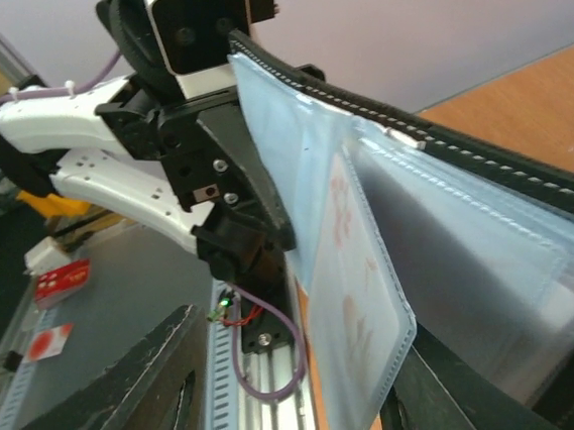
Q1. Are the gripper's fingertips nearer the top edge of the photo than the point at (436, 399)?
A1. Yes

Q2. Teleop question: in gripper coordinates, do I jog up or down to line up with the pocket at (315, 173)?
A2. Up

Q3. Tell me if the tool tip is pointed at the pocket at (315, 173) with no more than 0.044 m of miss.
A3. Yes

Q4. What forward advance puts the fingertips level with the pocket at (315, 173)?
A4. 4.2 cm

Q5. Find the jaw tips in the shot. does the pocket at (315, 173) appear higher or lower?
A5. Higher

